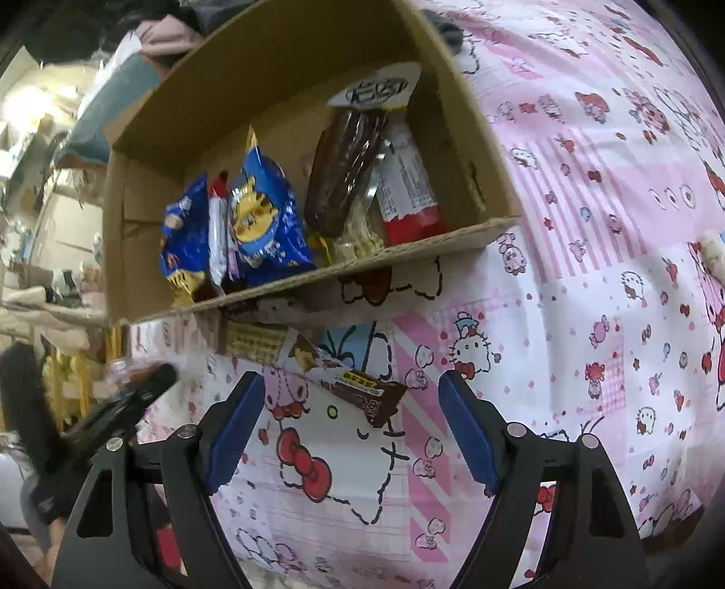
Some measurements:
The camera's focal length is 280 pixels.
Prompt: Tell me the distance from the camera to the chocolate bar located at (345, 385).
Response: 0.175 m

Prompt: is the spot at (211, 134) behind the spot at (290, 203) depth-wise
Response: yes

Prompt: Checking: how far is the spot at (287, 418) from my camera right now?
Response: 0.189 m

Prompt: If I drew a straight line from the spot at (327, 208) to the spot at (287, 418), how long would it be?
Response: 0.149 m

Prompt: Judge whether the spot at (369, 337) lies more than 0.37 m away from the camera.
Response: no

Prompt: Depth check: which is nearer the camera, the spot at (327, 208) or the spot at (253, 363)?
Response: the spot at (327, 208)

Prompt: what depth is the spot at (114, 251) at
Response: 0.180 m

